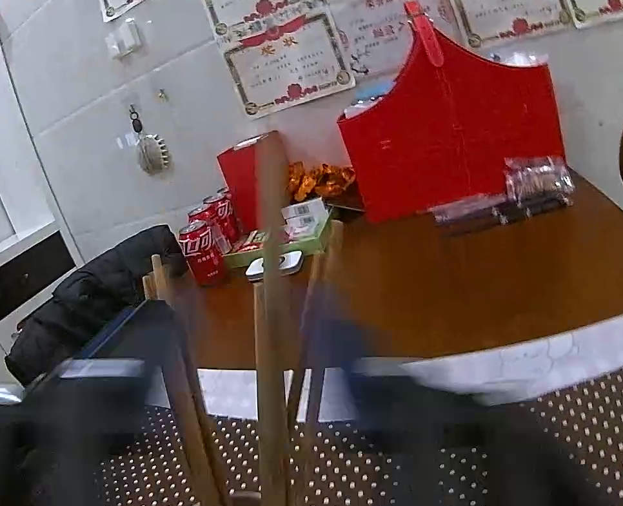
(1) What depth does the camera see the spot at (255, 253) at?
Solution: 738mm or so.
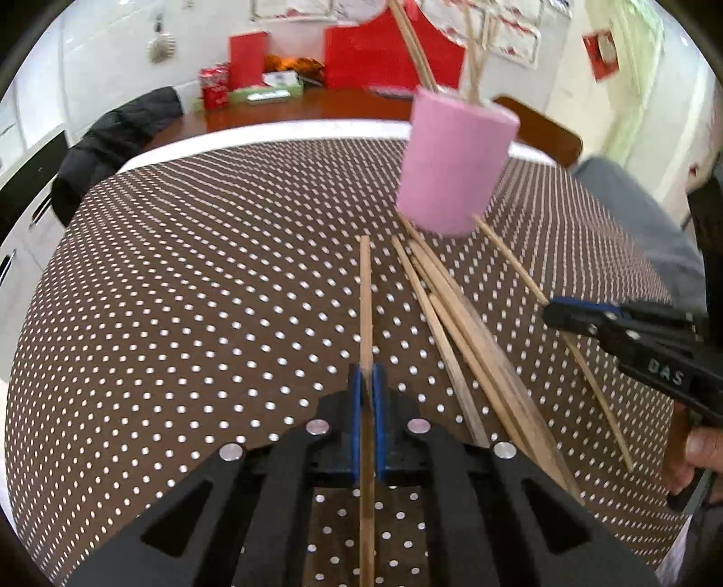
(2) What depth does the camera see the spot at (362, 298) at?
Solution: 155mm or so.
